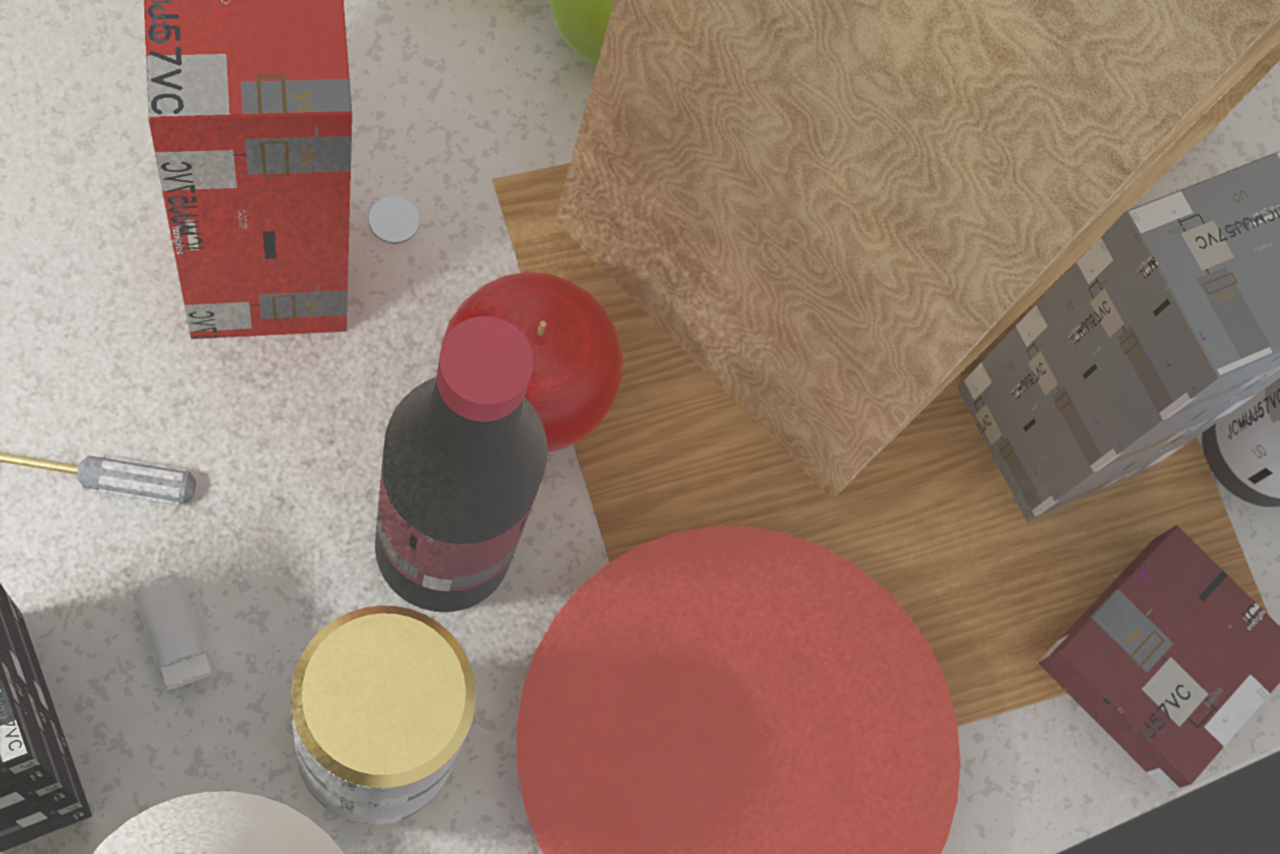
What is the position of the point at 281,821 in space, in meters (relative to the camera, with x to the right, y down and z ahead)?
(-0.101, 0.112, 0.522)

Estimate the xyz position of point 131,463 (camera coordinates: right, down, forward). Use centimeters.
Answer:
(-21.6, 1.5, 78.2)

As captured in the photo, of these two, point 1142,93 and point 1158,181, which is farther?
point 1158,181

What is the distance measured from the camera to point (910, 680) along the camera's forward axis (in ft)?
2.62

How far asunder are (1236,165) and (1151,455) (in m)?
0.20

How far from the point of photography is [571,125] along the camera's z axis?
0.88 m

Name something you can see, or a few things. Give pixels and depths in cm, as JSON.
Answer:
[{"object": "coin", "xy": [394, 219], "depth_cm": 84.8}]

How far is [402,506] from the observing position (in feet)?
2.21

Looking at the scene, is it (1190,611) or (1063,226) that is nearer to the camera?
(1063,226)

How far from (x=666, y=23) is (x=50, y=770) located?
1.116ft

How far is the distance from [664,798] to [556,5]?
36.2cm

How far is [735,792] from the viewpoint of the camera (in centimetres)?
78.5

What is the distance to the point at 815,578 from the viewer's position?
80.8cm

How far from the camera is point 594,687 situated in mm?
785

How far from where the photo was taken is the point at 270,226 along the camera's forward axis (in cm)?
71.4

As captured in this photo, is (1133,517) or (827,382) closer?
(827,382)

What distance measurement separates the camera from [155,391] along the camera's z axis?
80.6 cm

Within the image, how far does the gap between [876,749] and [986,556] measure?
0.11 meters
